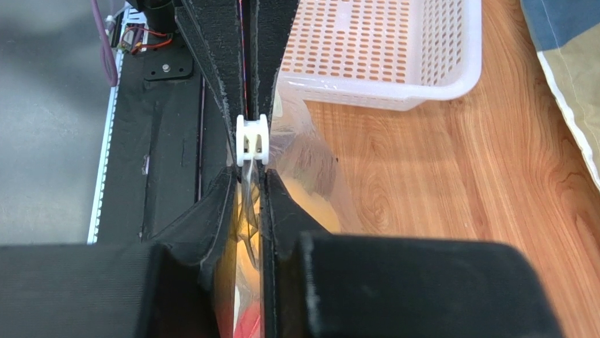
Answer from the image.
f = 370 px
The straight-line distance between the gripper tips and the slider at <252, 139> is 3.2 cm.
